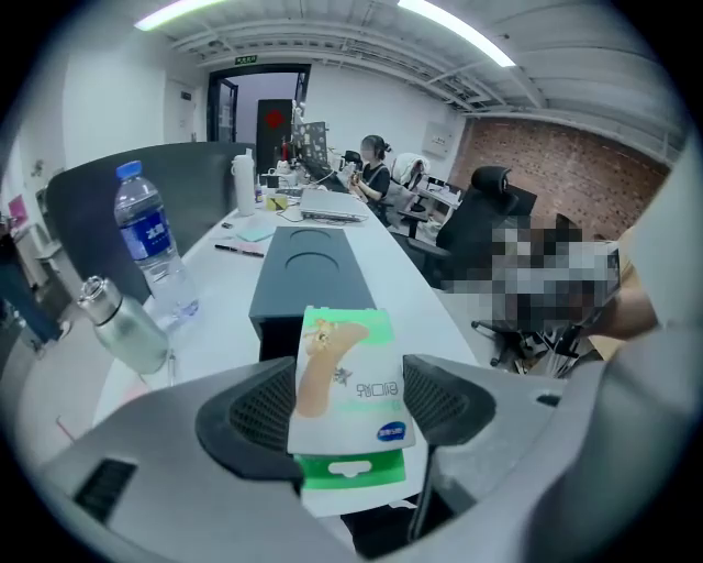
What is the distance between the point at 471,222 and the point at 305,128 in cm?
113.5

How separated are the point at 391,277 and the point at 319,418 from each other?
32.9cm

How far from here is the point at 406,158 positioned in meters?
1.501

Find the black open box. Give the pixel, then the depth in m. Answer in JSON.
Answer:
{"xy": [275, 341], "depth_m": 0.175}

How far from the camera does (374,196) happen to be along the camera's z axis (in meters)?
1.428

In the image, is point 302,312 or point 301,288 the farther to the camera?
point 301,288

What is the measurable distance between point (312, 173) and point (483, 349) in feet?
6.429

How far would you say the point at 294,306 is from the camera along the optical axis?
0.595ft

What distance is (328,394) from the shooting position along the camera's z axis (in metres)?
0.084

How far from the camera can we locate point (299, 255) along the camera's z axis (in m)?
0.259

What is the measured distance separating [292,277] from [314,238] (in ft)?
0.409

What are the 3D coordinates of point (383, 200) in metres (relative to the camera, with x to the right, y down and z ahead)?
(0.309, -0.791, 1.548)

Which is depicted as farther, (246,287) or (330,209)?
(330,209)

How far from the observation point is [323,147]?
31.23 inches

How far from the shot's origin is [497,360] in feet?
3.365

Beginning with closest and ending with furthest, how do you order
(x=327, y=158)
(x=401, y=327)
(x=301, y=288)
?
(x=301, y=288) → (x=401, y=327) → (x=327, y=158)

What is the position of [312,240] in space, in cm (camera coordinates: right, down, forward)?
(-7.6, -7.5, 30.3)

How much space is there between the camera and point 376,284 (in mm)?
348
